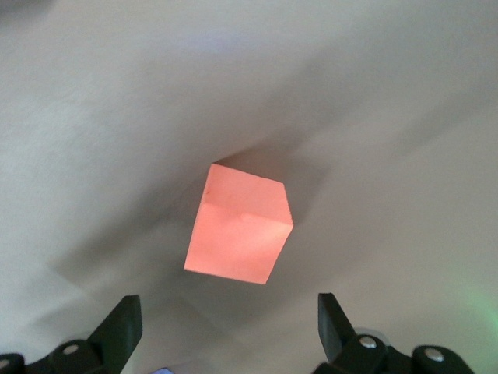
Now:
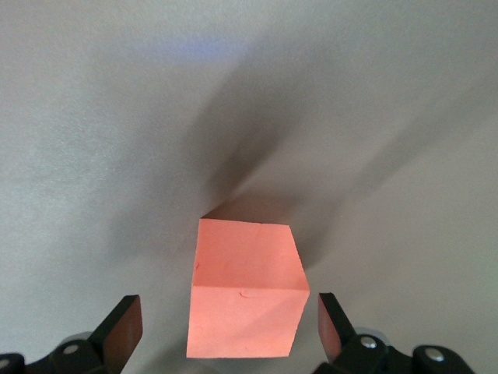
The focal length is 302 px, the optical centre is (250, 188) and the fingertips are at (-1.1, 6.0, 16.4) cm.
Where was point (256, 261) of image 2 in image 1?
[254, 199]
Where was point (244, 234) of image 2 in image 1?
[246, 181]
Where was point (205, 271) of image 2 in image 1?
[213, 196]
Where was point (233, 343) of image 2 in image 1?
[224, 262]
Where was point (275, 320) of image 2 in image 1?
[261, 247]
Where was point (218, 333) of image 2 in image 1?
[213, 250]
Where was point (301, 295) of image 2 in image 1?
[285, 228]
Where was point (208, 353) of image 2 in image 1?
[202, 268]
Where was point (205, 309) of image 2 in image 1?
[207, 226]
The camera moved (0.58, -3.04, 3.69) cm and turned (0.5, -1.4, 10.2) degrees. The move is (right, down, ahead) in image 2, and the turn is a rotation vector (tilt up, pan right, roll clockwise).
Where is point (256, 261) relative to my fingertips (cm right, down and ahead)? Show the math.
Match in image 1: (254, 199)
Lens distortion: small
Without the rotation = (254, 199) rotated by (-0.5, 1.4, -10.2) degrees = (263, 200)
Shift in y = 200 - 261 = -61 px
Pixels from centre = 200 - 188 = 12 px
Depth = (focal length * move down - pixels from centre * move ahead) / shift = (302 * (-3.04) - 12 * 3.69) / (-61) = (-918.08 - 44.28) / (-61) = -962.36 / (-61) = 15.8 cm
Right of the camera = (x - centre x) * depth / focal length = (256 - 250) * 15.8 / 302 = 0.3 cm
Down from the camera = (y - centre y) * depth / focal length = (261 - 188) * 15.8 / 302 = 3.8 cm
From the fingertips = (right, down, depth) - fingertips = (0.3, 3.8, 15.8) - (-1.1, 6.0, 16.4) = (1.4, -2.2, -0.6) cm
Would the fingertips close on that exact spot? no
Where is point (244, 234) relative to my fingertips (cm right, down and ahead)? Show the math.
Match in image 1: (246, 181)
Lens distortion: small
Without the rotation = (246, 181) rotated by (-0.5, 1.4, -10.2) degrees = (252, 184)
Shift in y = 184 - 234 = -50 px
Pixels from centre = 184 - 188 = -4 px
Depth = (focal length * move down - pixels from centre * move ahead) / shift = (302 * (-3.04) - (-4) * 3.69) / (-50) = (-918.08 - (-14.76)) / (-50) = -903.32 / (-50) = 18.1 cm
Right of the camera = (x - centre x) * depth / focal length = (244 - 250) * 18.1 / 302 = -0.4 cm
Down from the camera = (y - centre y) * depth / focal length = (234 - 188) * 18.1 / 302 = 2.8 cm
From the fingertips = (right, down, depth) - fingertips = (-0.4, 2.8, 18.1) - (-1.1, 6.0, 16.4) = (0.7, -3.2, 1.7) cm
Would the fingertips close on that exact spot? no
